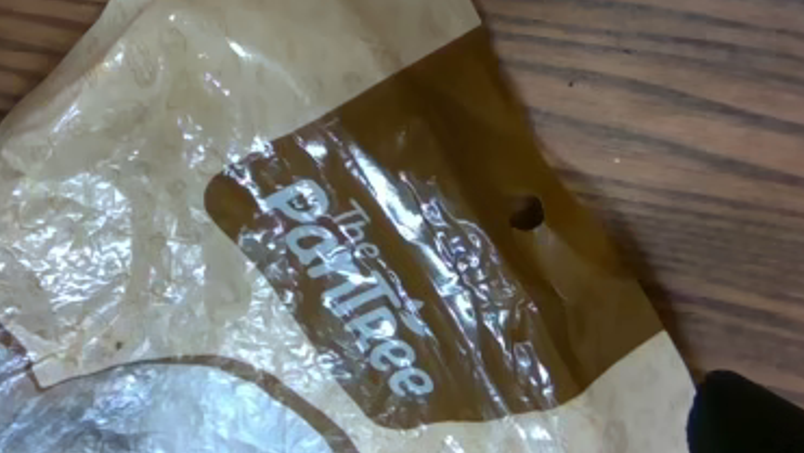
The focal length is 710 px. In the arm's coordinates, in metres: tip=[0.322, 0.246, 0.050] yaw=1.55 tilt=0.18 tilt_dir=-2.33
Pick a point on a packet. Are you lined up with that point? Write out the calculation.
Packet: pixel (269, 278)
Where the gripper would land: (383, 262)
Gap right in the picture: about -0.022 m
Gap up in the picture: about -0.004 m
Picture right, in the arm's axes = (cos(yaw), sin(yaw)) = (cos(1.55), sin(1.55)) = (0.021, 1.000)
Picture up, in the arm's axes = (-sin(yaw), cos(yaw)) = (-1.000, 0.021)
Move = gap right * picture right + gap up * picture up = -0.022 * (0.021, 1.000) + (-0.004) * (-1.000, 0.021) = (0.004, -0.022) m
Goal = tip + move = (0.322, 0.246) + (0.004, -0.022) = (0.326, 0.224) m
Length of the move = sqrt(0.004^2 + (-0.022)^2) = 0.022 m
Lined up (within 0.02 m)? 0.022 >= 0.02, so no
